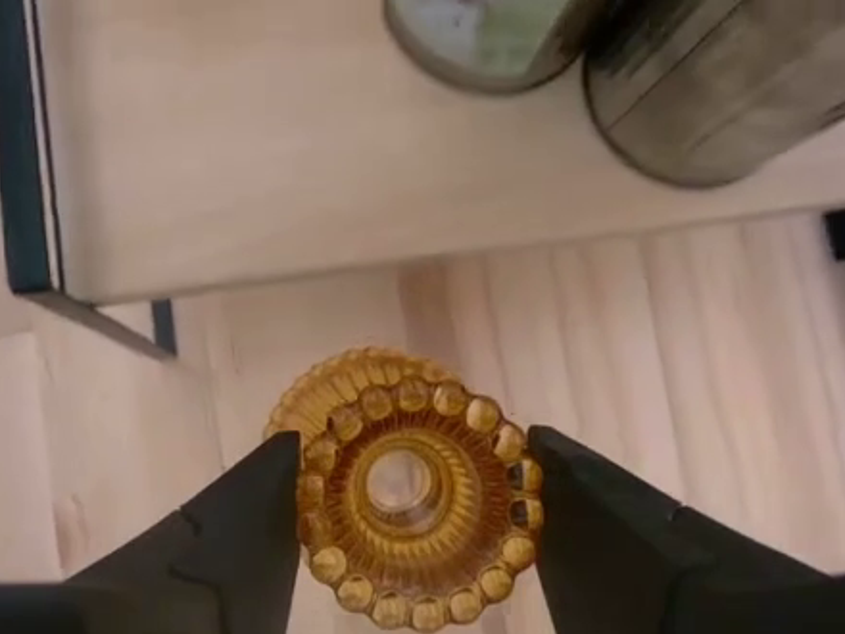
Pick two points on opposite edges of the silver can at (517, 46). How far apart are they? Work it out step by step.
Physical size ≈ 5.9 cm
Opposite edges: (402, 46), (582, 46)
Size in pixels = 582 - 402 = 180 px
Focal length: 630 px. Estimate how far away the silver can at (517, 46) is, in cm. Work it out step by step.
Distance from the camera = focal length * physical size / size in pixels = 630 * 5.9 / 180 = 20.6 cm
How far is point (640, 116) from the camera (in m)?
0.196
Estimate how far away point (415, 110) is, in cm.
21.6
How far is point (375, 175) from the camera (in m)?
0.211
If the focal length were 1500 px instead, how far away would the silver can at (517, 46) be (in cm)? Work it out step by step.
Distance from the camera = focal length * physical size / size in pixels = 1500 * 5.9 / 180 = 49.2 cm
